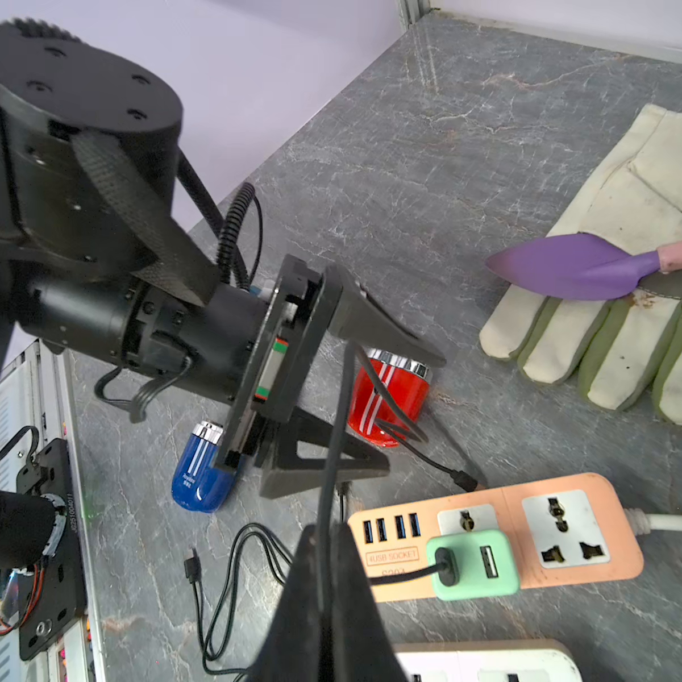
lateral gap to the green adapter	right by 7.7 centimetres
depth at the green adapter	18.1 centimetres
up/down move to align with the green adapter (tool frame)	down by 8.9 centimetres
